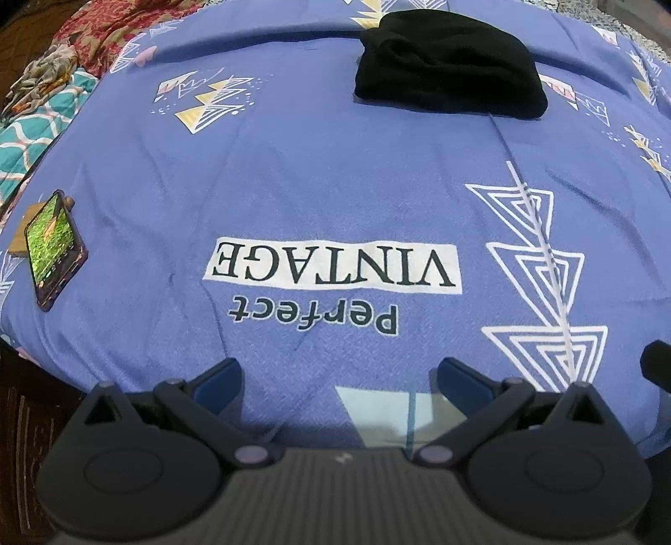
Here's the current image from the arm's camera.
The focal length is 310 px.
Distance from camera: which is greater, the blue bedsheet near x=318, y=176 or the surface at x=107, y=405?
It would be the blue bedsheet near x=318, y=176.
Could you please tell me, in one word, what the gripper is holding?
Nothing
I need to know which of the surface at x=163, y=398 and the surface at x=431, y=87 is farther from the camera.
I'd go with the surface at x=431, y=87.
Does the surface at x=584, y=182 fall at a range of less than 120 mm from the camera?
No
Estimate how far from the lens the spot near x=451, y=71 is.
It's about 230 mm away.
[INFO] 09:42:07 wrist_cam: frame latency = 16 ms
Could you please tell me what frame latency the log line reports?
16 ms
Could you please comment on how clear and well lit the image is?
The image is fairly clear and evenly lit.
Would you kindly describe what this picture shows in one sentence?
A gripper is positioned over a blue patterned sheet with a folded black cloth item at the far side, a phone at the left, and some colorful fabrics in the upper left corner.
